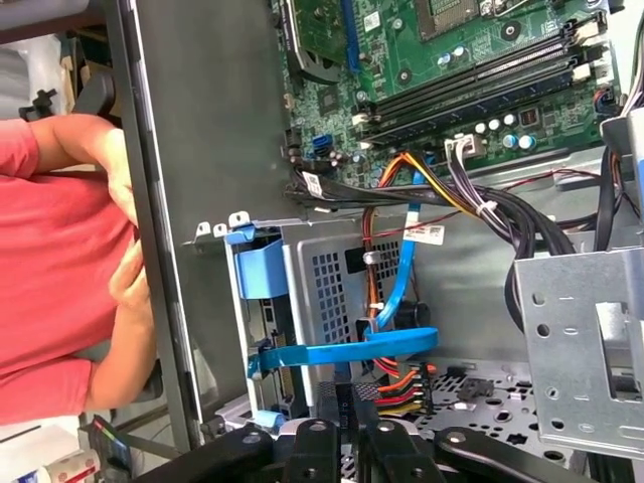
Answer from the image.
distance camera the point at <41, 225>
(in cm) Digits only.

65.8

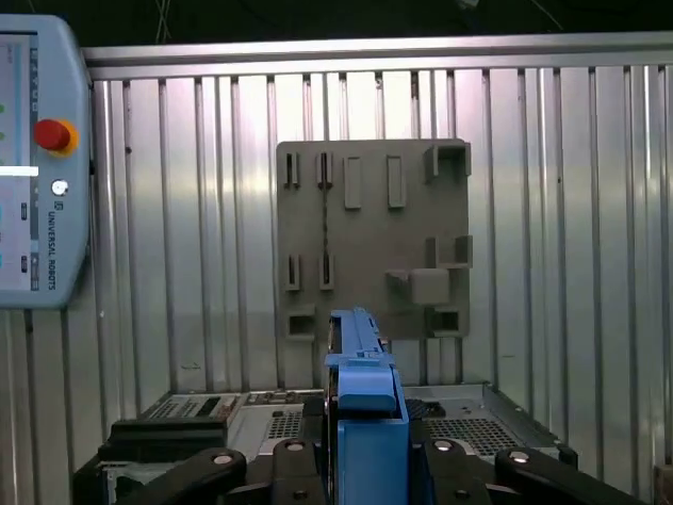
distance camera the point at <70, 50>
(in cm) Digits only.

42.4

